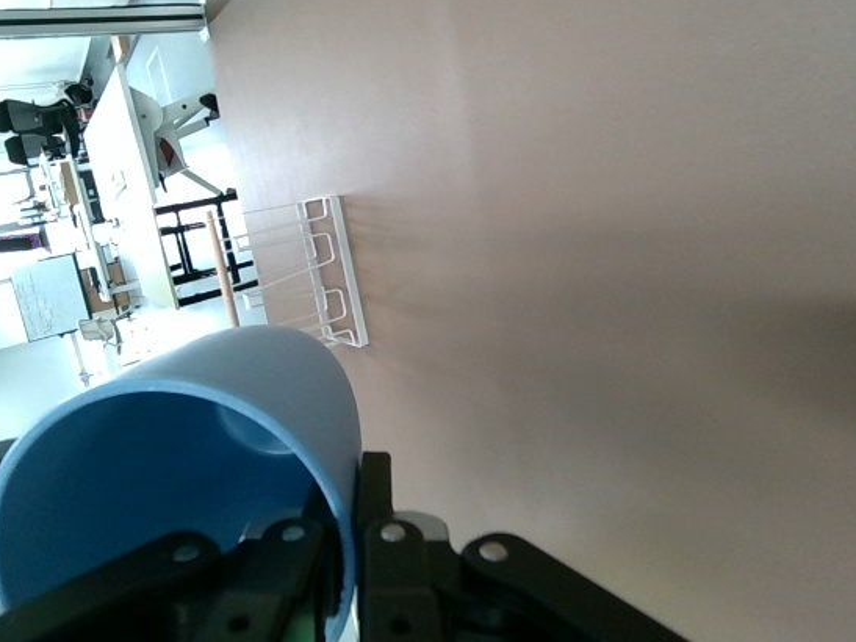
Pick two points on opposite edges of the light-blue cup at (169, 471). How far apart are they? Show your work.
Actual size ≈ 7.5 cm
Endpoints: (7, 457), (354, 487)
Apparent size = √((354 − 7)² + (487 − 457)²) = 348 px
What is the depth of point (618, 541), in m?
0.553
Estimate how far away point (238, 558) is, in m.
0.116
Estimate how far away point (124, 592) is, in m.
0.098
